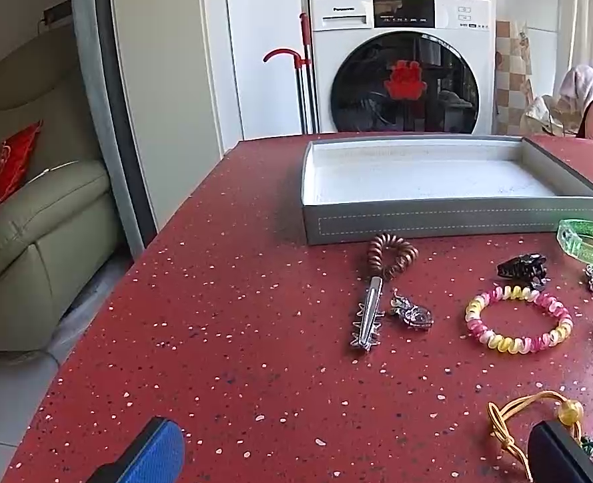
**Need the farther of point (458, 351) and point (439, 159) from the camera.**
point (439, 159)

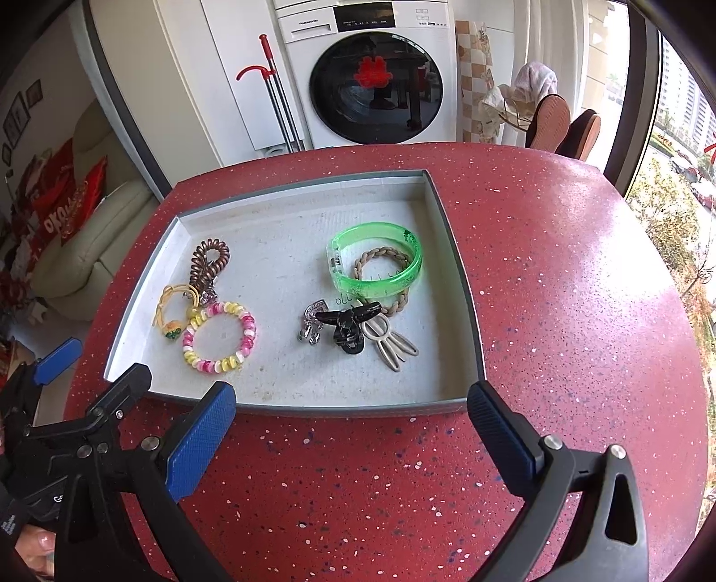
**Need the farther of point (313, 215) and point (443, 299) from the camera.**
point (313, 215)

